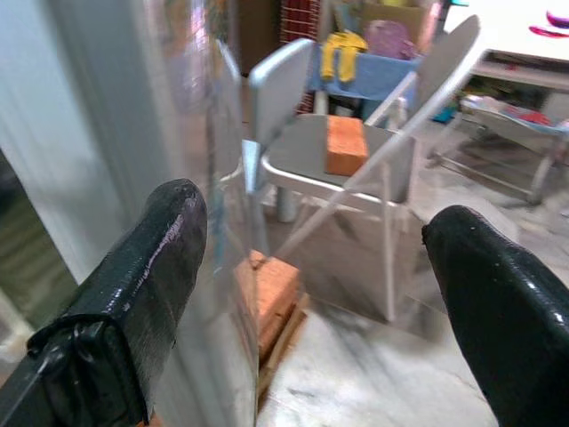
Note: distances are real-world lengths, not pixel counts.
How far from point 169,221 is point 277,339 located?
0.876 m

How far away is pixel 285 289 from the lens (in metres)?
0.872

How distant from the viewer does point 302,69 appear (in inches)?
39.75

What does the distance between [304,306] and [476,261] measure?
36.81 inches

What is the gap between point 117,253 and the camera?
0.222 ft

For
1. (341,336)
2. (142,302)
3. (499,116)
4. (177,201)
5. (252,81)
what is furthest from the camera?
(499,116)

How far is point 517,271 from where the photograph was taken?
6.9 centimetres

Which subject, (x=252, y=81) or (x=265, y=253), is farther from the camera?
(x=265, y=253)

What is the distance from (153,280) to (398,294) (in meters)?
1.113

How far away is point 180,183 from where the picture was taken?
106mm

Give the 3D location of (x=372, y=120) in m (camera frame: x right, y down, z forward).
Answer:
(0.264, -0.271, 1.097)

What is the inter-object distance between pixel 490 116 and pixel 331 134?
0.810 metres

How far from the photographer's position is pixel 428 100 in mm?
662

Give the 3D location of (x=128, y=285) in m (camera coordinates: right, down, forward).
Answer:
(-0.027, 0.013, 0.062)

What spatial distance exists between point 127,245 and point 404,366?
3.235 feet

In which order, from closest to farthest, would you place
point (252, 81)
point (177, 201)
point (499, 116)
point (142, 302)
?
1. point (142, 302)
2. point (177, 201)
3. point (252, 81)
4. point (499, 116)

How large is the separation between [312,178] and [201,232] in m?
0.776

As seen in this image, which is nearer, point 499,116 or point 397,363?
point 397,363

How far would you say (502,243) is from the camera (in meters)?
0.079

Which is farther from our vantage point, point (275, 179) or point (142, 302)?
point (275, 179)

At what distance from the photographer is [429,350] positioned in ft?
3.104

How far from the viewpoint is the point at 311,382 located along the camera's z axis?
87.6 cm

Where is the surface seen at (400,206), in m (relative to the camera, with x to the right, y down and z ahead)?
(0.263, -0.006, 0.823)
